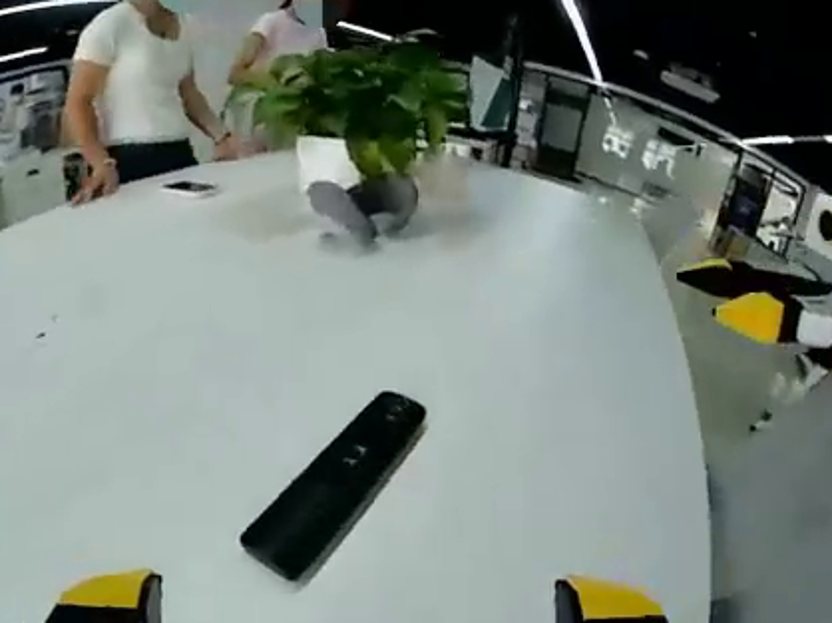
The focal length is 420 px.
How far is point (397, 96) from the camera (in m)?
0.492
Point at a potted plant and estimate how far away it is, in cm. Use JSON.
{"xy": [367, 112], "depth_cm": 52.6}
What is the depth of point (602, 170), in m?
4.997
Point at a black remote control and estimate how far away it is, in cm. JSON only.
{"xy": [331, 494], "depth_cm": 22.8}
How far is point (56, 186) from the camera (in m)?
1.721
